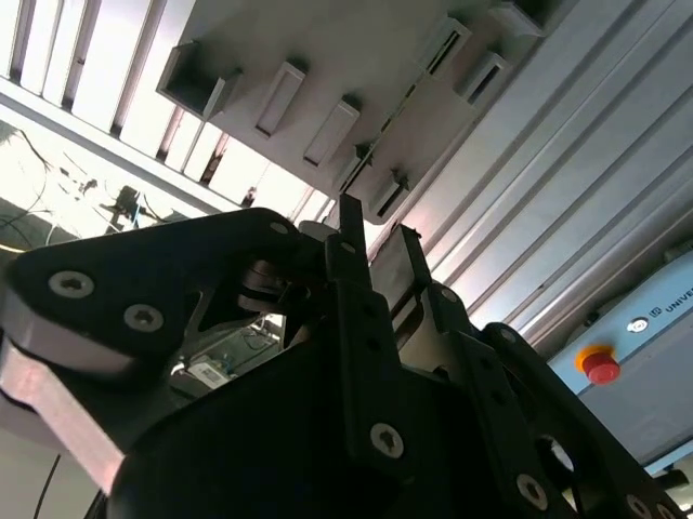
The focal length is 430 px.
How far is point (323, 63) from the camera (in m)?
0.31
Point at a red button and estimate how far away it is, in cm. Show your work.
Pixel: (602, 370)
Edge pixels: (594, 354), (609, 383)
Size in pixels = sqrt((609 - 594)^2 + (383 - 354)^2) = 33 px
Physical size ≈ 3.0 cm
Distance = focal length * physical size / size in pixels = 430 * 3.0 / 33 = 39.1 cm
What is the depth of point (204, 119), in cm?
29.3
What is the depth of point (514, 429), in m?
0.08
